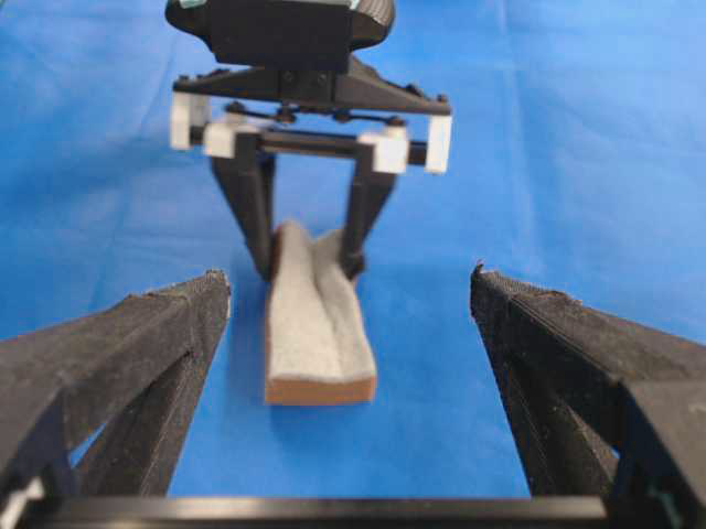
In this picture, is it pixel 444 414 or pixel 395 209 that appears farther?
pixel 395 209

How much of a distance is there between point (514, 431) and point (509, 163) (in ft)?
1.122

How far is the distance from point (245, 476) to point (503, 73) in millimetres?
335

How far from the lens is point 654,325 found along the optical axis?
0.385 metres

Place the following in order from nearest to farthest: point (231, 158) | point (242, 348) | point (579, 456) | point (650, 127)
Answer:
1. point (579, 456)
2. point (231, 158)
3. point (242, 348)
4. point (650, 127)

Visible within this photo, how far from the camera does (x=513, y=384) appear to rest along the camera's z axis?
0.456 feet

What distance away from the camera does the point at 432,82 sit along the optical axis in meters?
0.505

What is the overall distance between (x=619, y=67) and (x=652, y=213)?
13.7 cm

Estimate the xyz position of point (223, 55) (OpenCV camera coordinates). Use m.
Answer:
(-0.045, -0.078, 0.268)

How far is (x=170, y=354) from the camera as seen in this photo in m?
0.130

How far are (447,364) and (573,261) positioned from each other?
4.02 inches

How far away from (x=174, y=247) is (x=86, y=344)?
0.325 m

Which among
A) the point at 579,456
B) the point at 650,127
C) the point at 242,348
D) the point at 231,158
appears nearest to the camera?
the point at 579,456

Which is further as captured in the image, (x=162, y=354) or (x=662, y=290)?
(x=662, y=290)

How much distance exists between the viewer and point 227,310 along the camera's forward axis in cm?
16.4

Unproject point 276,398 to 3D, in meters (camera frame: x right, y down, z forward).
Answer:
(-0.032, 0.068, 0.346)

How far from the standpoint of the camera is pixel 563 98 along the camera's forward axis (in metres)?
0.492

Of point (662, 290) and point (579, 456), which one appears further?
point (662, 290)

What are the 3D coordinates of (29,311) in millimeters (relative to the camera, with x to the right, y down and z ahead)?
(-180, 30, 404)

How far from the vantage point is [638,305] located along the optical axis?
0.393 m

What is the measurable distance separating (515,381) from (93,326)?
3.15 inches

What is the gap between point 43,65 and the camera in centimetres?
53.3

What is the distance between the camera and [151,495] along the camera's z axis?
123 millimetres
